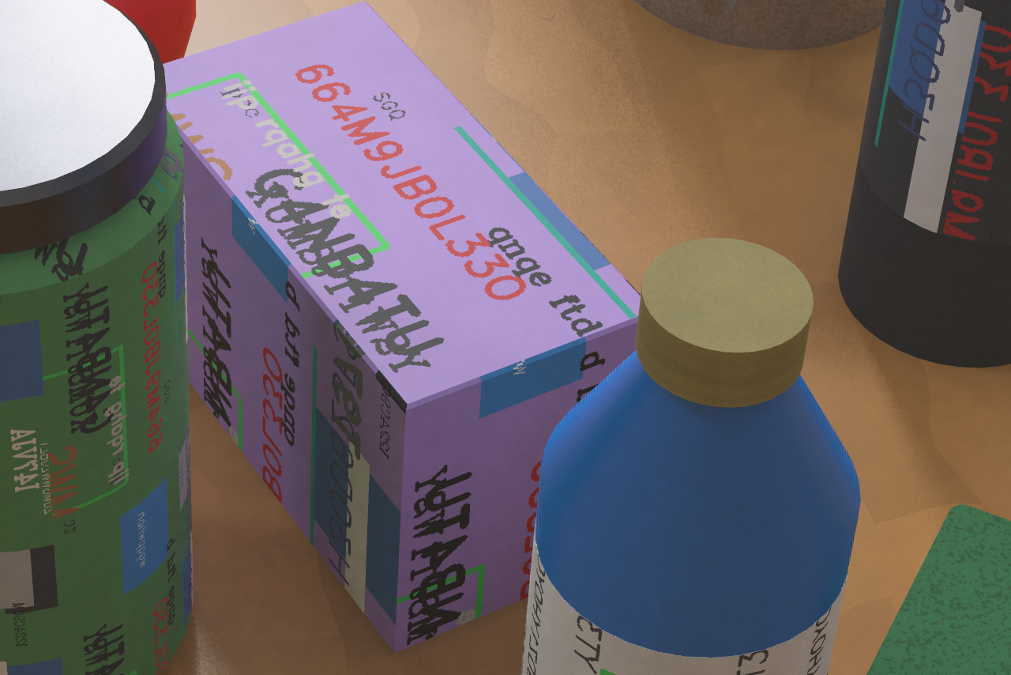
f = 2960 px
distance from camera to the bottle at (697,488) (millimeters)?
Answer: approximately 521 mm
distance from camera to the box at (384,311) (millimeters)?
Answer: approximately 622 mm
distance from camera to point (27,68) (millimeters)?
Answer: approximately 556 mm
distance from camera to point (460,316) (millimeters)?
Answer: approximately 623 mm
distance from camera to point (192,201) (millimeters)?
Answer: approximately 670 mm
